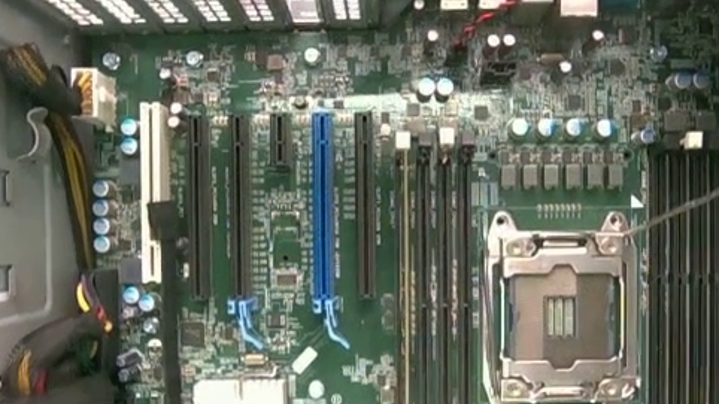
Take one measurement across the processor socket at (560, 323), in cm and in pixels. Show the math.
True size: about 8.3 cm
Edge pixels: (559, 232), (561, 402)
Size in the image = sqrt((561 - 559)^2 + (402 - 232)^2) = 170 px
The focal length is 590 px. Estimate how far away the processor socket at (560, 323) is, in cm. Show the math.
Depth = focal length * true size / size in the image = 590 * 8.3 / 170 = 28.8 cm
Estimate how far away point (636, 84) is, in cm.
28.7
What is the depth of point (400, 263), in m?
0.288
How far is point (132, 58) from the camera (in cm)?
29.0
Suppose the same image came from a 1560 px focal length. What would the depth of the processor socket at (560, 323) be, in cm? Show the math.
Depth = focal length * true size / size in the image = 1560 * 8.3 / 170 = 76.2 cm
